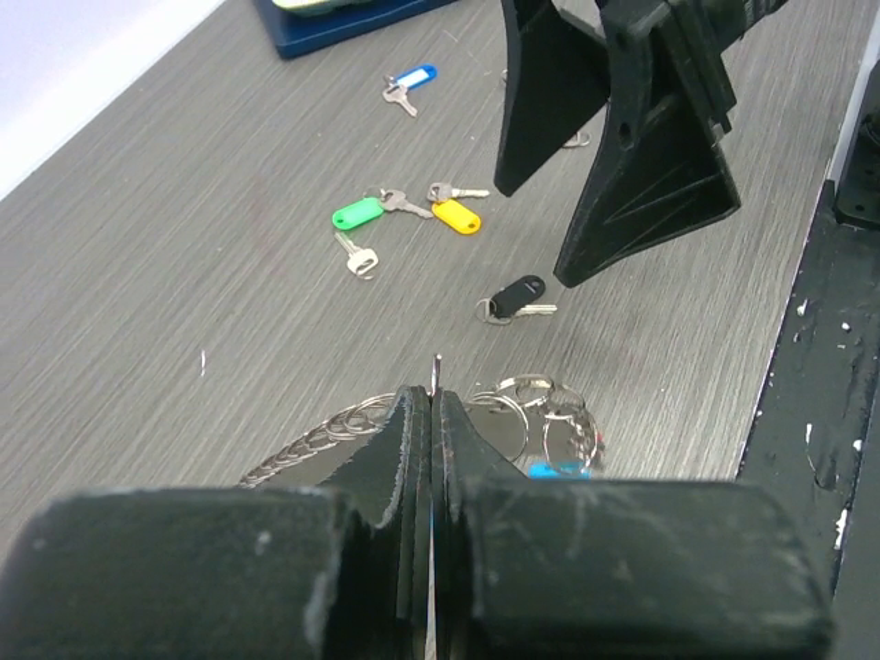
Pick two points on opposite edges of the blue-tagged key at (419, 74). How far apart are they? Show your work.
Real size ~ 4.2 cm
Opposite edges: (400, 85), (435, 67)
Size in the image = sqrt((435 - 400)**2 + (85 - 67)**2) = 39 px
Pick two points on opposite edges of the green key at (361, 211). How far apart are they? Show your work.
Real size ~ 4.4 cm
Opposite edges: (334, 225), (380, 202)
Size in the image = sqrt((380 - 334)**2 + (225 - 202)**2) = 51 px
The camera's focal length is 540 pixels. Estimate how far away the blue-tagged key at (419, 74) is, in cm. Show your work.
Distance = focal length * real size / size in the image = 540 * 4.2 / 39 = 58.2 cm
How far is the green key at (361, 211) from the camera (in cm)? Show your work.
Distance = focal length * real size / size in the image = 540 * 4.4 / 51 = 46.6 cm
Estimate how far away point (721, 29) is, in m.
0.203
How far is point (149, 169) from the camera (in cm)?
53.4
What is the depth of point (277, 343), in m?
0.416
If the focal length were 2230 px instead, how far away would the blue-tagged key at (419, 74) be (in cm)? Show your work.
Distance = focal length * real size / size in the image = 2230 * 4.2 / 39 = 240.2 cm
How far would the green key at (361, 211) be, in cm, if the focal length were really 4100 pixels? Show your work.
Distance = focal length * real size / size in the image = 4100 * 4.4 / 51 = 353.7 cm
